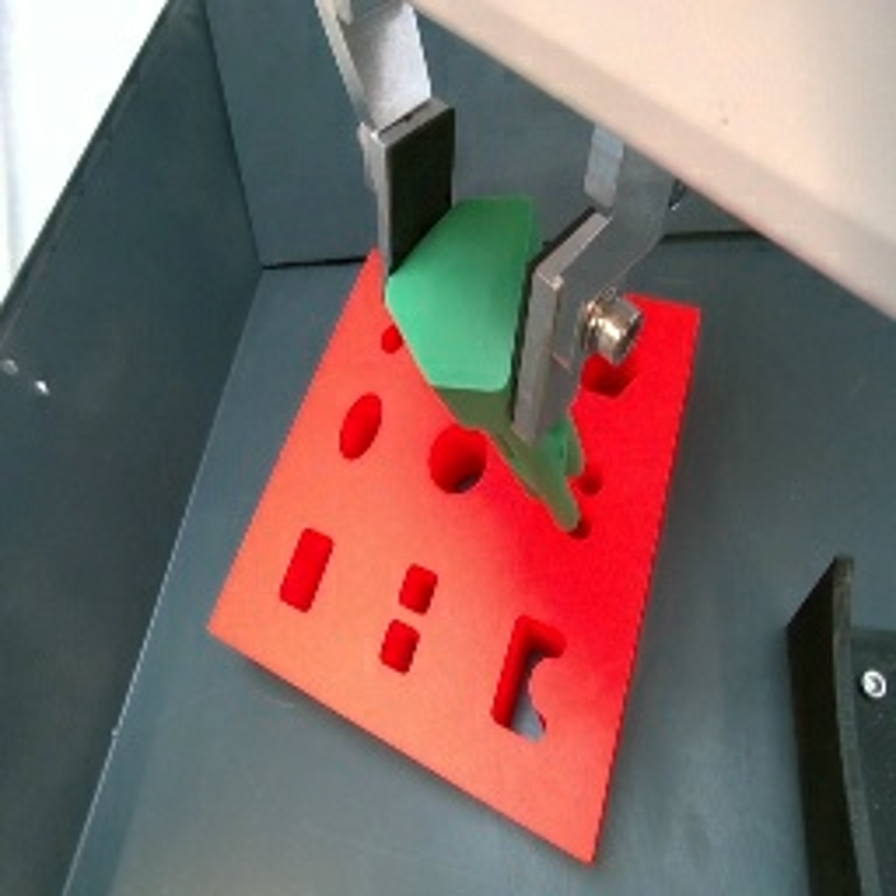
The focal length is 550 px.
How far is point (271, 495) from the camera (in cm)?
34.9
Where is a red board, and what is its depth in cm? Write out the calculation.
Pixel: (390, 565)
Edge pixels: (260, 506), (644, 585)
Size in the image = sqrt((644 - 260)**2 + (585 - 506)**2) = 392 px
Actual size ~ 22.8 cm
Depth = focal length * actual size / size in the image = 550 * 22.8 / 392 = 32.0 cm
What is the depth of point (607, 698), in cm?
25.2
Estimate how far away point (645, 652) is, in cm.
30.2
